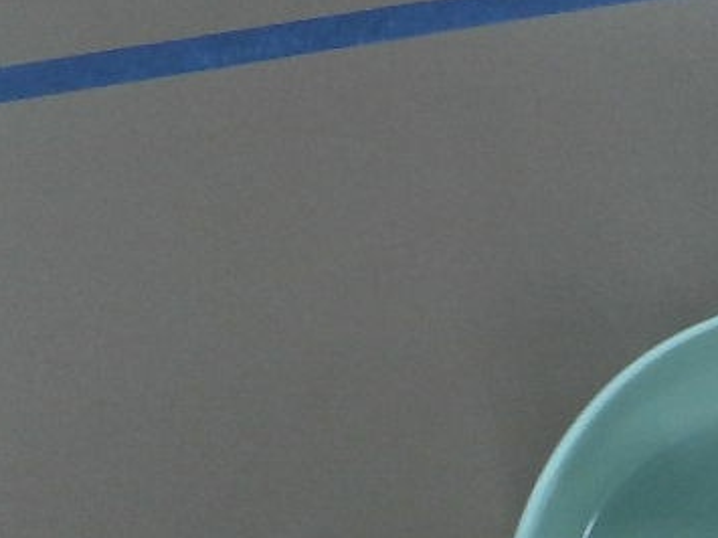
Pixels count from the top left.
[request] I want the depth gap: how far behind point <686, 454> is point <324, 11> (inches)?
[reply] 1.5 inches
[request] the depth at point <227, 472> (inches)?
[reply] 8.1 inches
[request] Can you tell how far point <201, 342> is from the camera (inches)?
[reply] 8.4 inches
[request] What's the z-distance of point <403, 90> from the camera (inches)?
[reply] 9.0 inches
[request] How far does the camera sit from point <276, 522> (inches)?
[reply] 7.9 inches
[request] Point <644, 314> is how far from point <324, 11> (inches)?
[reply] 4.3 inches
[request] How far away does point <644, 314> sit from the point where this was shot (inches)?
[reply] 8.2 inches
